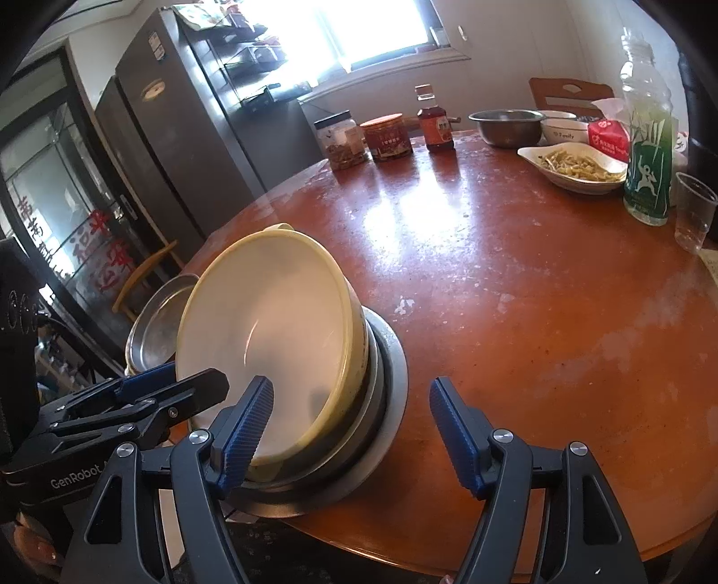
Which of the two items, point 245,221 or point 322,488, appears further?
point 245,221

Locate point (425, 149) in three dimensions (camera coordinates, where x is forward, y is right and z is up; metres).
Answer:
(0.551, 0.164, 0.364)

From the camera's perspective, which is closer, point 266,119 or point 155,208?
point 266,119

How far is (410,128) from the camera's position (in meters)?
1.154

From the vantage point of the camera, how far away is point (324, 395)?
0.134 meters

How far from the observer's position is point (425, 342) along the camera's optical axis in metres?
0.197

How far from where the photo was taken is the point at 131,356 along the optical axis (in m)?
0.260

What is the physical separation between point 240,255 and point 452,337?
0.498 feet

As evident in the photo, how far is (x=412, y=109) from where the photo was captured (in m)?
1.122

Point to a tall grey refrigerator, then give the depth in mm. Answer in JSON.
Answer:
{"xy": [179, 134], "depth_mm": 830}

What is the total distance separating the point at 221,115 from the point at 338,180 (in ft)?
2.336

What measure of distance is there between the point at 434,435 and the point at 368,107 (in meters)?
1.520

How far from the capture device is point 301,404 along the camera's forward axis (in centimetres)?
13.7

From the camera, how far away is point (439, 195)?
1.166 feet

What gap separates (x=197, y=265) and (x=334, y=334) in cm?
51.0

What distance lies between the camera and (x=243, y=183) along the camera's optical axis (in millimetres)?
963

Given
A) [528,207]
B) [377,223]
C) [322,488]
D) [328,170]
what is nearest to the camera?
[322,488]

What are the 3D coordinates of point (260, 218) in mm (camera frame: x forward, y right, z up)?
(567, -207, 196)
